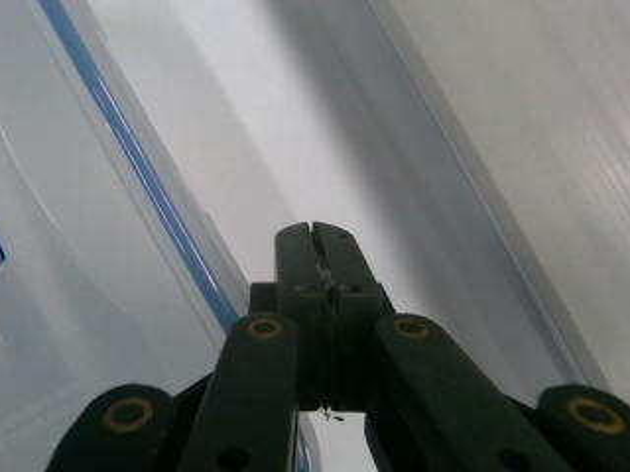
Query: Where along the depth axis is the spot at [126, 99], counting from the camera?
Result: 161 mm.
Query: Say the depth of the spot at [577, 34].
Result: Roughly 201 mm from the viewpoint.
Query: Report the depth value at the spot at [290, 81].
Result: Roughly 180 mm from the viewpoint.
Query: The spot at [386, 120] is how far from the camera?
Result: It's roughly 188 mm from the lens.
